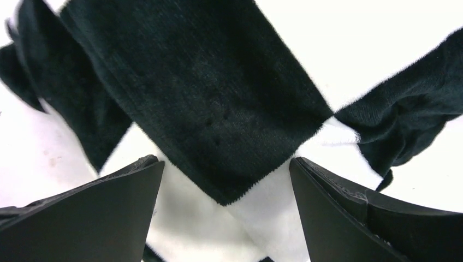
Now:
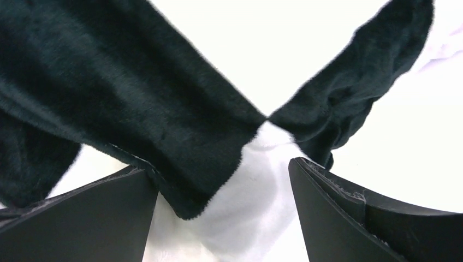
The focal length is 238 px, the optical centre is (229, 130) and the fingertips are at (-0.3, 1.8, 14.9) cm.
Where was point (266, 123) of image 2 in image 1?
[331, 118]
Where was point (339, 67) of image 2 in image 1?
[421, 71]
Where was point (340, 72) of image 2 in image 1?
[421, 77]
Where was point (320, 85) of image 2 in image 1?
[396, 88]
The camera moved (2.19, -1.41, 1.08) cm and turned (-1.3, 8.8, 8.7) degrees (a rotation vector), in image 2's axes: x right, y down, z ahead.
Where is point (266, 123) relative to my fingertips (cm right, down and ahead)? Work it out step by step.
In image 1: (331, 118)
Lens distortion: small
Without the rotation = (331, 118) rotated by (1.3, -8.8, -8.7) degrees = (287, 101)
Disparity in y = 101 − 123 = -22 px
Pixels from centre = 101 − 130 = -29 px
Depth = (focal length × move down − pixels from centre × move ahead) / disparity = (238 × (-1.41) − (-29) × 1.08) / (-22) = (-335.58 − (-31.32)) / (-22) = -304.26 / (-22) = 13.8 cm
Right of the camera = (x − centre x) × depth / focal length = (266 − 229) × 13.8 / 238 = 2.1 cm
Down from the camera = (y − centre y) × depth / focal length = (123 − 130) × 13.8 / 238 = -0.4 cm
Offset = (right, down, depth) − fingertips = (2.1, -0.4, 13.8) − (-0.3, 1.8, 14.9) = (2.4, -2.2, -1.1) cm
Between the fingers? no
